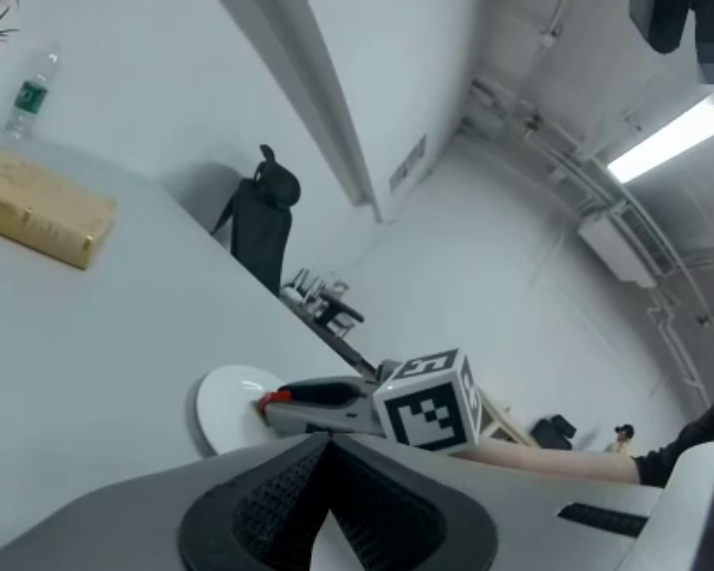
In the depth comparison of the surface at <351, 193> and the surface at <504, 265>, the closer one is the surface at <351, 193>.
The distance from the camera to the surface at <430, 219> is 3.01 meters.
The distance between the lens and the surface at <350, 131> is 1.33 meters.
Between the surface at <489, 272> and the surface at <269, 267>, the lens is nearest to the surface at <269, 267>.
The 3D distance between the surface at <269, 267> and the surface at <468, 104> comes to 2.86 meters.
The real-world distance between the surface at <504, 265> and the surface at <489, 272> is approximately 0.20 meters.
